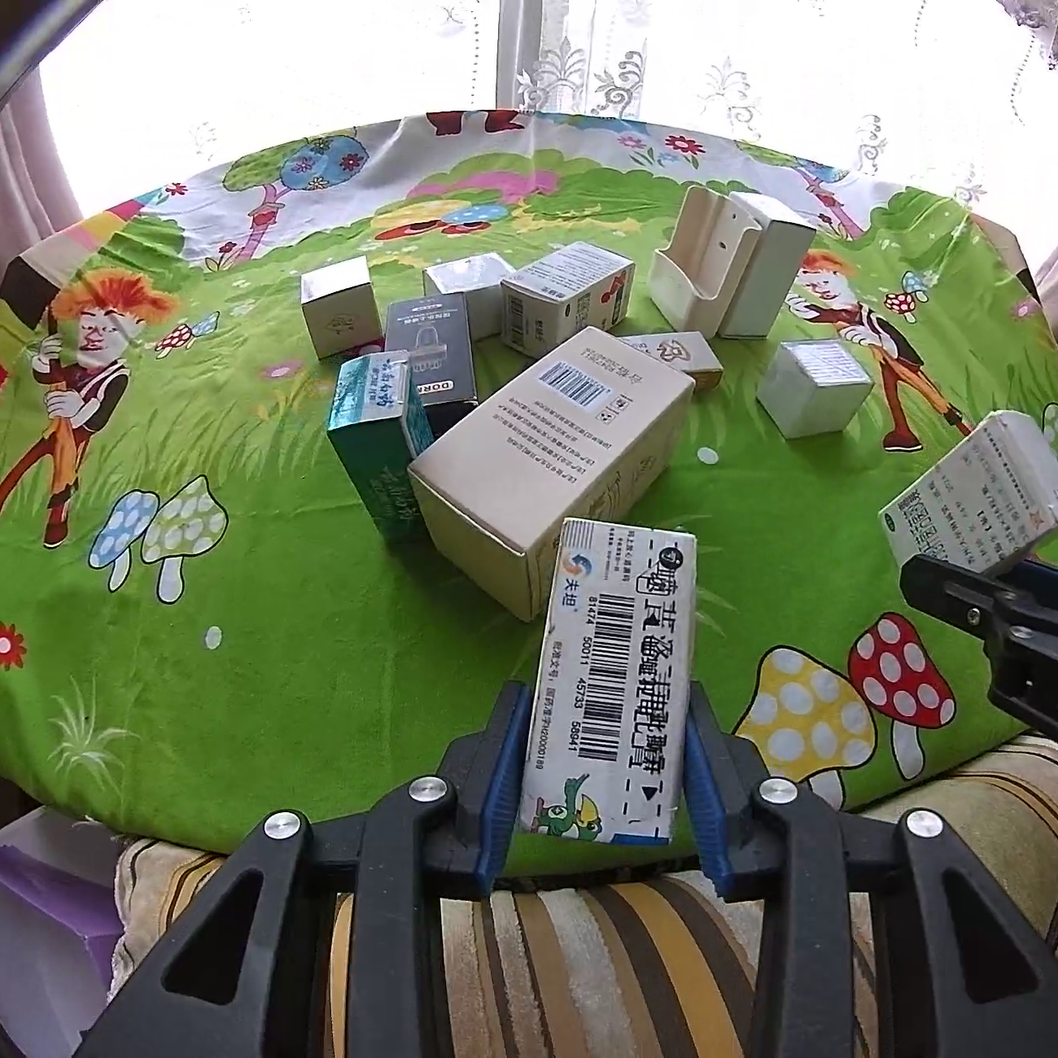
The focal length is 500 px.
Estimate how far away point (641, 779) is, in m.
0.098
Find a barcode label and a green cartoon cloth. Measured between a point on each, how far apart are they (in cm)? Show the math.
Barcode label: pixel (614, 618), depth ≈ 11.1 cm
Green cartoon cloth: pixel (194, 640), depth ≈ 15.5 cm
Gap across the image ≈ 17.2 cm
Depth gap = 15.5 − 11.1 = 4.4 cm
Straight-line distance = √(gap across the image² + depth gap²) = √(17.2² + 4.4²) = 17.8 cm
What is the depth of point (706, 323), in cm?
25.3
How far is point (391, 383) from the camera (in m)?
0.134
